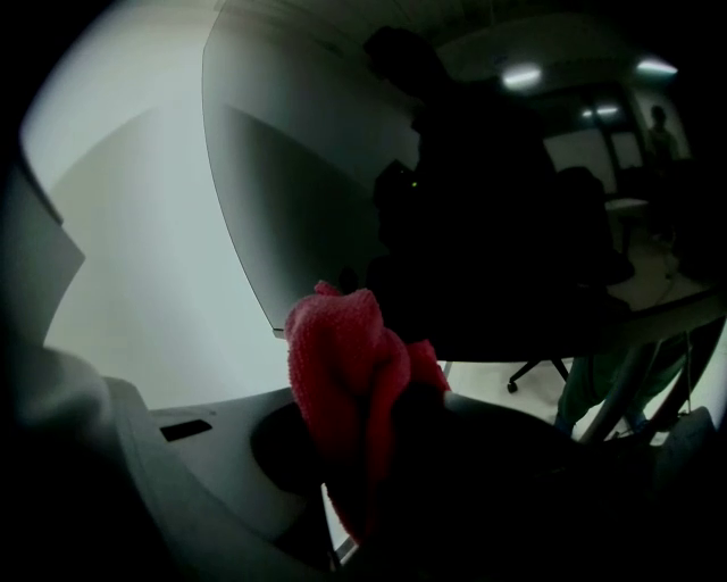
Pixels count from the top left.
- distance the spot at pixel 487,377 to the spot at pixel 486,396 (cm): 14
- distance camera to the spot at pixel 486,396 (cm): 86
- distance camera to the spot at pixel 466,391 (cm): 95
